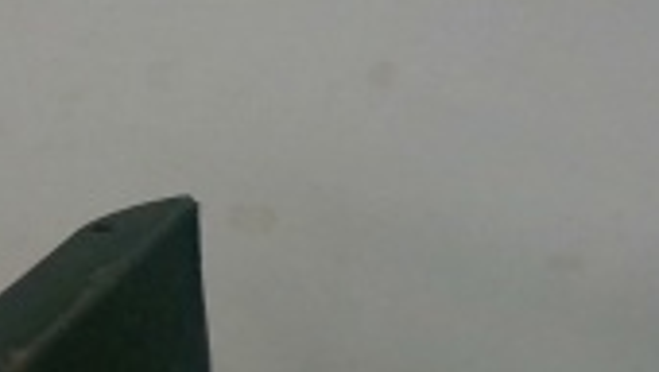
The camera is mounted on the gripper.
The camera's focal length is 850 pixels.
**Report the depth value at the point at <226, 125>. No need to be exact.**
Somewhere near 19 cm.

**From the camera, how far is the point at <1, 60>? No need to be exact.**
It's 21 cm away.

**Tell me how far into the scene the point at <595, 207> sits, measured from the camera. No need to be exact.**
Around 16 cm.

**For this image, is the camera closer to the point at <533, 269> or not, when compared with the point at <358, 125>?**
yes

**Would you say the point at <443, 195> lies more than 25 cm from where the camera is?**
no

